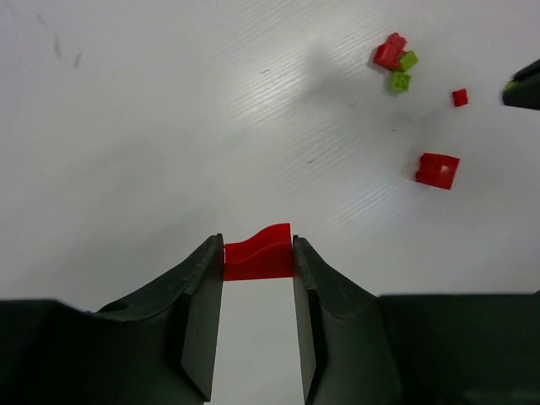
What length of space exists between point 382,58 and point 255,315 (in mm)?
281

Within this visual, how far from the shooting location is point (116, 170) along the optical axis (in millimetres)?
293

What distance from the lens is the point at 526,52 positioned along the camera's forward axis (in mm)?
337

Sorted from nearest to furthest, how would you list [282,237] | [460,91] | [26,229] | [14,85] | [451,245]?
[282,237]
[14,85]
[26,229]
[460,91]
[451,245]

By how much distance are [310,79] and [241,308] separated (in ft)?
0.775

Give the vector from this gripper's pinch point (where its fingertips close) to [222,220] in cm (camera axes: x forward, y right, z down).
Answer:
(17.0, -4.2, -0.1)

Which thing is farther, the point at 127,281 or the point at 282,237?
the point at 127,281

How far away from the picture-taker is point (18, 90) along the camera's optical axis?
0.877 feet

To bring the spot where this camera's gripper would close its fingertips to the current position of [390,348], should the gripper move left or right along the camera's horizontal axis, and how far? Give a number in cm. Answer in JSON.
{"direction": "right", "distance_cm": 2.0}

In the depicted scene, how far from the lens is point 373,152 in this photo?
1.086ft

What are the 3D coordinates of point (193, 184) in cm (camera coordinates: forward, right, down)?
(30.7, -7.4, -1.7)

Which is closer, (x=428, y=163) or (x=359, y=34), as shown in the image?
(x=359, y=34)

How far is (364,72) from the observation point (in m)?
0.313

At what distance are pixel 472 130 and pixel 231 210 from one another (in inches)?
10.40

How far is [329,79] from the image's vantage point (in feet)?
1.012

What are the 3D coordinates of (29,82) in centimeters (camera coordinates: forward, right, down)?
(26.8, -19.9, -9.9)

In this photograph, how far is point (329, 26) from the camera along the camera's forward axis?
0.298 meters

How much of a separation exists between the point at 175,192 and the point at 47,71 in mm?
141

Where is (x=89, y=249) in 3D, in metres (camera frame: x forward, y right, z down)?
(0.303, -0.170, 0.043)

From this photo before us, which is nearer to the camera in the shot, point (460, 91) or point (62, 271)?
point (62, 271)

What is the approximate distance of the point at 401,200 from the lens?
1.142 feet

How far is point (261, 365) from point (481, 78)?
1.248 feet

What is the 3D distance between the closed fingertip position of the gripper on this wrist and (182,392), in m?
0.076

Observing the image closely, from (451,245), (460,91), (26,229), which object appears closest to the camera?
(26,229)

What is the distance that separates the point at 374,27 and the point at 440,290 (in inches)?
11.56

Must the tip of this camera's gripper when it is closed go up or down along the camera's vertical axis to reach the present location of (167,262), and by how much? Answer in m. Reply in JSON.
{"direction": "down", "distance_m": 0.039}

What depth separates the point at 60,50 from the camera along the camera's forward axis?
267 mm
